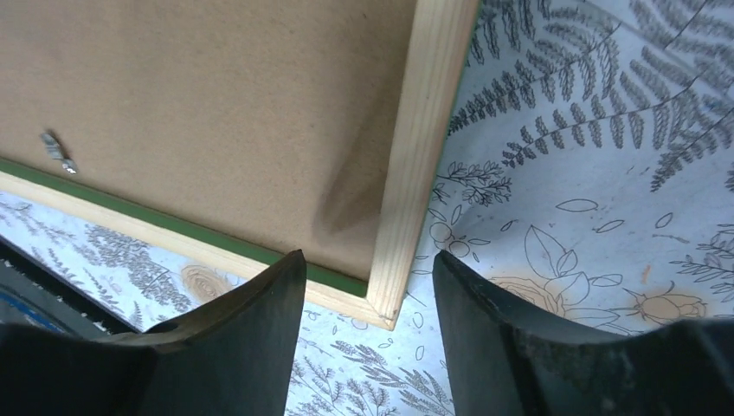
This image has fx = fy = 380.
### Which is further off, the spot at pixel (421, 271) or the spot at pixel (198, 386)? Reply in plain English.
The spot at pixel (421, 271) is the more distant one.

### I wonder if the spot at pixel (184, 310) is further away from the camera than the spot at pixel (344, 93). Answer yes or no.
Yes.

### How far away from the viewer does the spot at pixel (546, 107) sit in centimeters? Reply in plain English.
Approximately 11.4 cm.

### The spot at pixel (511, 199) or the spot at pixel (678, 87), farther from camera? Reply in plain English.
The spot at pixel (511, 199) is farther.

### How far is the spot at pixel (184, 310) from the spot at pixel (511, 199) in centimeters? Reply in plain English.
approx 22.3 cm

